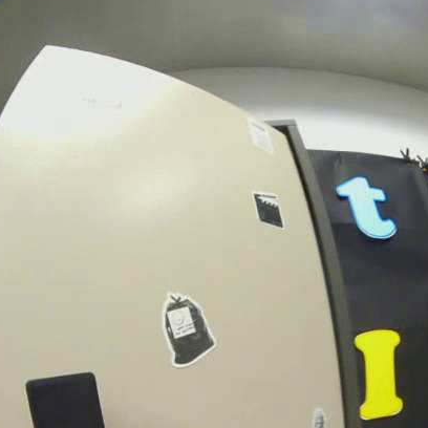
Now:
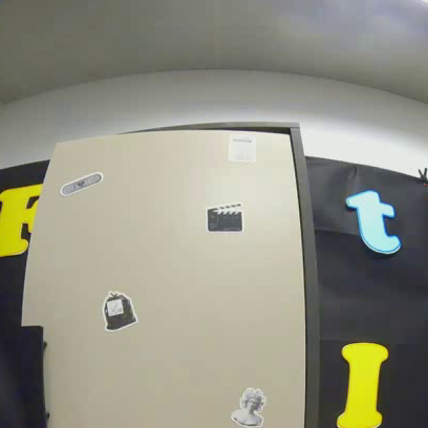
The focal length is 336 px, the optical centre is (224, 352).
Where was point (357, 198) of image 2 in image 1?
[347, 186]
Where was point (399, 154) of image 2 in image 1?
[380, 137]
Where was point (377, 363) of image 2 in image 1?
[390, 349]
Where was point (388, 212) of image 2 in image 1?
[379, 196]
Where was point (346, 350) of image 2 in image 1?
[359, 340]
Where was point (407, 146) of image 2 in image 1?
[387, 128]
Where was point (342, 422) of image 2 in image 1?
[364, 411]
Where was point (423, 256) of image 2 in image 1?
[419, 237]
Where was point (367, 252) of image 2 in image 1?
[365, 239]
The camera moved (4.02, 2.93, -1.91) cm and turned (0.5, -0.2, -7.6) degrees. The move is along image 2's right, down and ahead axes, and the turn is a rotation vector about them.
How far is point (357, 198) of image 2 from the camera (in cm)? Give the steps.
Same point in image 1: (347, 186)
Lens distortion: too large to triangulate
Depth ~ 100.2 cm
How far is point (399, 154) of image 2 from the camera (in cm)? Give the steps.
Same point in image 1: (380, 137)
Lens distortion: too large to triangulate
Depth ~ 104.2 cm
